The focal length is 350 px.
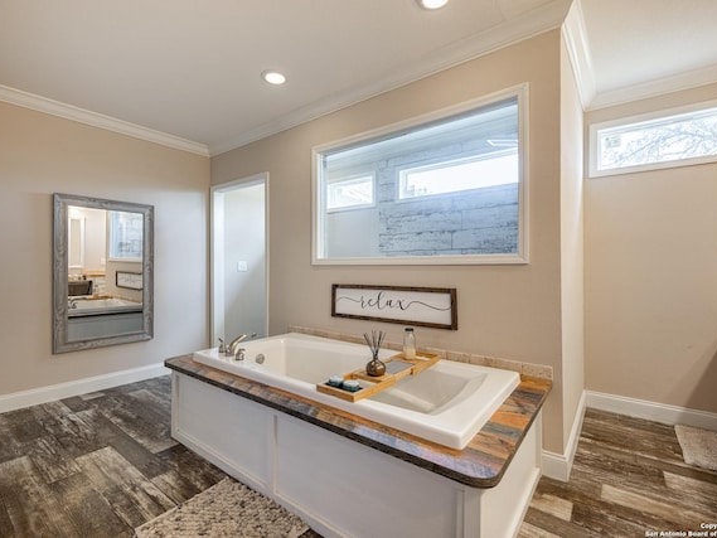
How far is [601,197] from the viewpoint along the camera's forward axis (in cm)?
286

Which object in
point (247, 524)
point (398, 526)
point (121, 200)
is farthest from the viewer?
point (121, 200)

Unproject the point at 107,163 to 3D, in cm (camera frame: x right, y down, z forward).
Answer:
(-234, -99, 326)

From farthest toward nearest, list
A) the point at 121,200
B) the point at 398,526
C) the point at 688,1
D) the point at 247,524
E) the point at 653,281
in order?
the point at 121,200
the point at 653,281
the point at 688,1
the point at 247,524
the point at 398,526

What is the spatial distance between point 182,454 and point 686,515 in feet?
8.71

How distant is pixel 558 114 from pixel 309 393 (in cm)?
197

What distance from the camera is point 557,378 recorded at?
1.97 meters

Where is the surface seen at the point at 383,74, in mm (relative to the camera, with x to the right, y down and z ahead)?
(176, -1379, 2524)

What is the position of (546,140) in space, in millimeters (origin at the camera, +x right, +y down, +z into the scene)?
(1035, -711, 1986)

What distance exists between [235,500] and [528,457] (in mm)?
1487

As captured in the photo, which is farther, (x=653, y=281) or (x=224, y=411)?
(x=653, y=281)

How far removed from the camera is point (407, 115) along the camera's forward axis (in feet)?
8.20

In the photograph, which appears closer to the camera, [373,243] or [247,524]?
[247,524]

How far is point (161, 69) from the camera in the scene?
2.44 metres

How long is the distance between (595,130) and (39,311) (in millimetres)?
4752

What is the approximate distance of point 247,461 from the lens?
1878 millimetres

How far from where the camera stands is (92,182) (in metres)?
3.16

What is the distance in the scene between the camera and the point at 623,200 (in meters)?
2.78

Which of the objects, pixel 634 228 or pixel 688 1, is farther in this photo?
pixel 634 228

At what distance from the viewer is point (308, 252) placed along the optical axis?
3109 millimetres

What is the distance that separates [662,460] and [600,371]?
32.7 inches

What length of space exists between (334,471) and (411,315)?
120 centimetres

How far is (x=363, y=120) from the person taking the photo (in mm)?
2747
